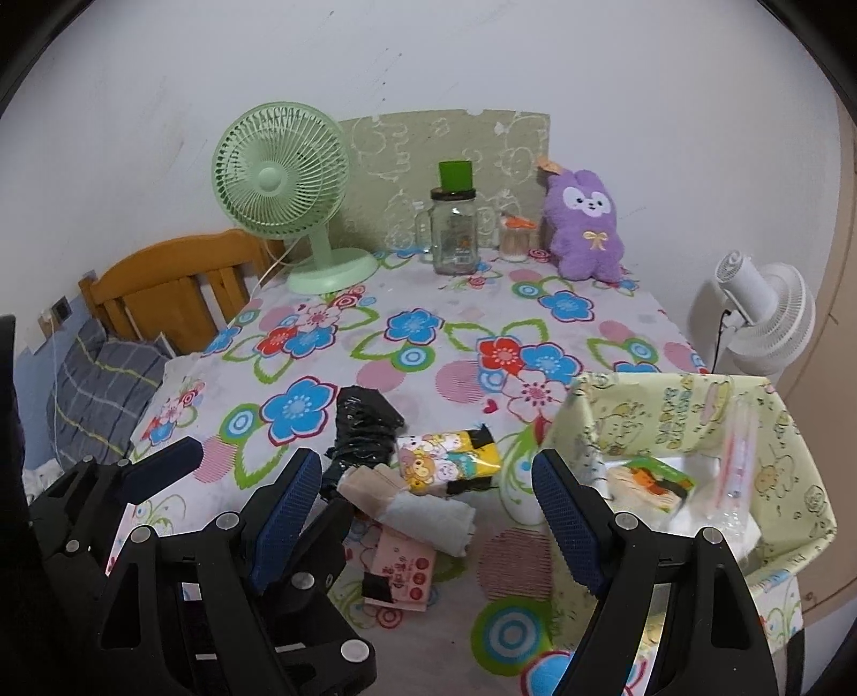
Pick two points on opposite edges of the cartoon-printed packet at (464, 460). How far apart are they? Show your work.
Physical size ≈ 7.3 cm
Opposite edges: (400, 469), (500, 455)
Size in the image = √((500 − 400)² + (469 − 455)²) = 101 px
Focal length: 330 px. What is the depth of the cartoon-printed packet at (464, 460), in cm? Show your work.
Distance from the camera = focal length × physical size ÷ size in the image = 330 × 7.3 ÷ 101 = 23.9 cm
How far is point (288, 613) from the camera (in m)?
0.065
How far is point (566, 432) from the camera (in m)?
0.185
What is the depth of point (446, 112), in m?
0.464
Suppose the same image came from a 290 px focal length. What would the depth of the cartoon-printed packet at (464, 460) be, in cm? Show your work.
Distance from the camera = focal length × physical size ÷ size in the image = 290 × 7.3 ÷ 101 = 21.0 cm
